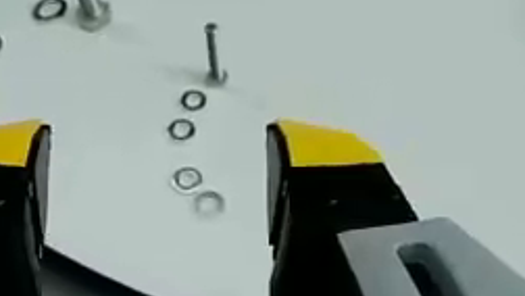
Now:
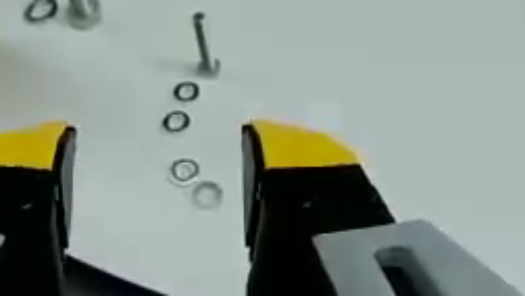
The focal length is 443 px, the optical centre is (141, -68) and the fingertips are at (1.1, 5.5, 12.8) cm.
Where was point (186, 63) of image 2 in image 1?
[194, 72]
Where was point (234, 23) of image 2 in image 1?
[244, 35]
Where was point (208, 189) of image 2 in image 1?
[211, 198]
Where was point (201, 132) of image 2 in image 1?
[206, 141]
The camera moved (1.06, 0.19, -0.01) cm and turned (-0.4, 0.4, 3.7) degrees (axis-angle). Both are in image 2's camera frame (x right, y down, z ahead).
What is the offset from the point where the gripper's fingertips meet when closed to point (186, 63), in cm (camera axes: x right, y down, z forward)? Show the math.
In image 1: (194, 72)
Lens distortion: small
With the camera's turn undone = (194, 72) rotated by (0.4, -0.4, -3.7) degrees = (200, 65)
Shift in x = 200 - 186 = 14 px
Pixels from centre = 200 - 141 = 59 px
Depth = (focal length · move right - pixels from centre · move ahead) / shift = (443 · 1.06 - 59 · (-0.01)) / 14 = (469.58 - (-0.59)) / 14 = 470.17 / 14 = 33.6 cm
Right of the camera ≈ 3.5 cm
Down from the camera ≈ 10.3 cm
Offset = (right, down, depth) - fingertips = (3.5, 10.3, 33.6) - (1.1, 5.5, 12.8) = (2.4, 4.8, 20.8) cm
Would closing now pinch that exact spot? no
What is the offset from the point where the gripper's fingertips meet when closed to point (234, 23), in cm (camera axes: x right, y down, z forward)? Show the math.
In image 1: (244, 35)
Lens distortion: too large to triangulate
Depth by eye ≈ 35.5 cm
Right of the camera ≈ 7.7 cm
Down from the camera ≈ 7.6 cm
Offset = (right, down, depth) - fingertips = (7.7, 7.6, 35.5) - (1.1, 5.5, 12.8) = (6.6, 2.1, 22.7) cm
Would closing now pinch that exact spot? no
